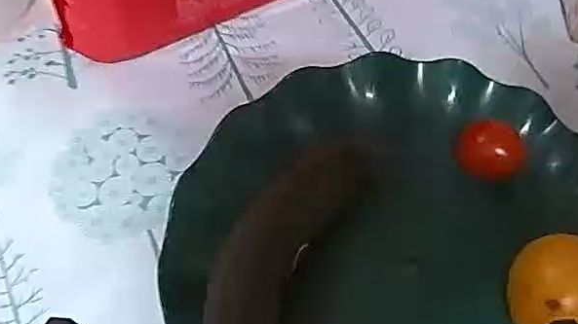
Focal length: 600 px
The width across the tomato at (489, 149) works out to 3.8 centimeters.
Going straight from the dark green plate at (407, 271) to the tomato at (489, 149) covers 7.6 centimeters.
